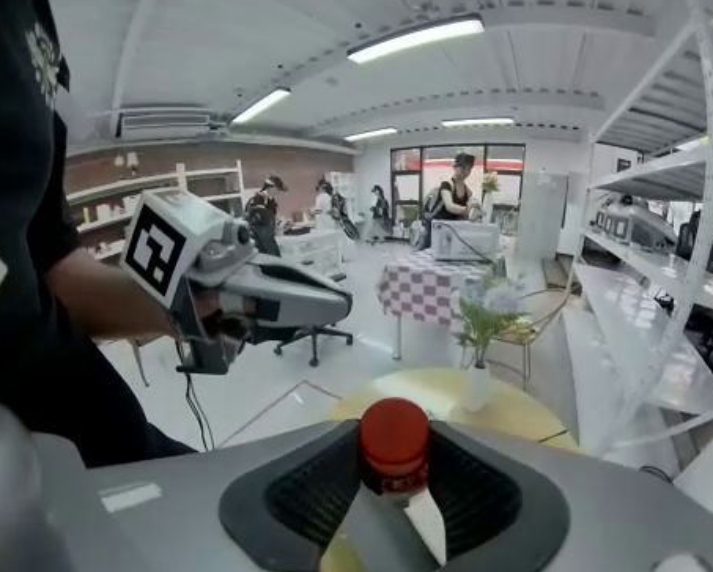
pixel (496, 356) depth estimate: 1.66 m
depth to pixel (565, 166): 3.47 m
Euclidean pixel (301, 200)–pixel (343, 371): 4.73 m
